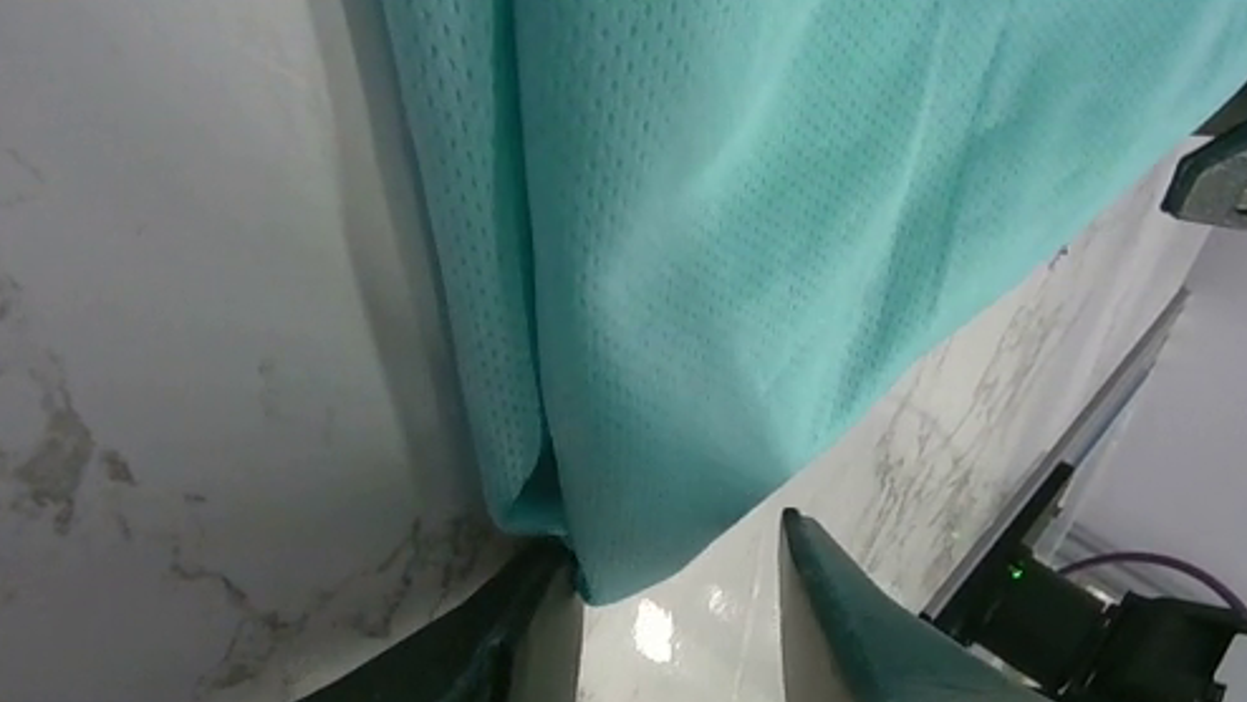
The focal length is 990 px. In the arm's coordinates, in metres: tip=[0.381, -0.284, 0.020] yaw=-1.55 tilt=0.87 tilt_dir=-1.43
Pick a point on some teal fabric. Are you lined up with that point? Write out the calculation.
Teal fabric: pixel (766, 79)
Spot straight below the gripper: (672, 534)
Error right in the picture ~ 0.009 m
Error up in the picture ~ 0.071 m
Picture right, in the arm's axes = (cos(yaw), sin(yaw)) = (cos(-1.55), sin(-1.55)) = (0.021, -1.000)
Picture up, in the arm's axes = (-sin(yaw), cos(yaw)) = (1.000, 0.021)
Move = error right * picture right + error up * picture up = 0.009 * (0.021, -1.000) + 0.071 * (1.000, 0.021) = (0.071, -0.008) m
Target = tip + move = (0.381, -0.284) + (0.071, -0.008) = (0.452, -0.292) m
Length of the move = sqrt(0.071**2 + (-0.008)**2) = 0.071 m
Lined up (within 0.02 m)? 0.071 >= 0.02, so no
